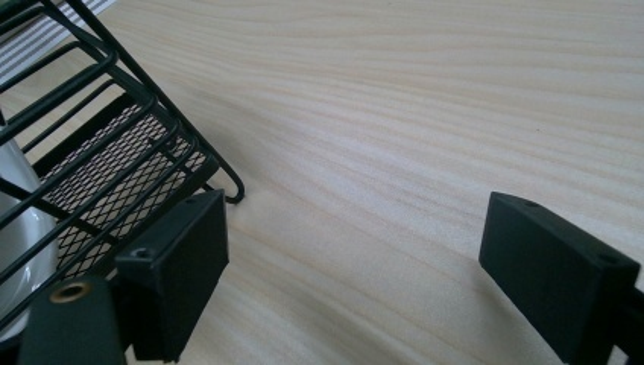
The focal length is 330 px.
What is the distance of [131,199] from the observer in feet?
0.556

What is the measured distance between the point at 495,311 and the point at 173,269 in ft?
0.314

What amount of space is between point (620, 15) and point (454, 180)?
0.115 m

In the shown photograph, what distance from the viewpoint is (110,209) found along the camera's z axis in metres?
0.159

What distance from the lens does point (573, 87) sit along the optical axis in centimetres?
13.8

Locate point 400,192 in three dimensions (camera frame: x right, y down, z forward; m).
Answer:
(0.032, 0.004, 0.134)

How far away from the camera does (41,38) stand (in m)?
0.320

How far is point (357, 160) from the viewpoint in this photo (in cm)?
14.7

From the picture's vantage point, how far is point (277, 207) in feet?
0.476

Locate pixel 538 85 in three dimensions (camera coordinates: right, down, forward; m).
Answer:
(0.095, -0.043, 0.143)

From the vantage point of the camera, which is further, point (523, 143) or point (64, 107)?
point (64, 107)

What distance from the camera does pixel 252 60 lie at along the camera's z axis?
208mm

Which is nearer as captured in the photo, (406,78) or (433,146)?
(433,146)

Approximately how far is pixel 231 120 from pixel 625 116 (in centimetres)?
17.6

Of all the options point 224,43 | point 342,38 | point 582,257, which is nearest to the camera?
point 582,257

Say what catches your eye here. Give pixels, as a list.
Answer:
- basket (99, 143)

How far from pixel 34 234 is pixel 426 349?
132 millimetres

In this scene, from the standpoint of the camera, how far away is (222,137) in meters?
0.178
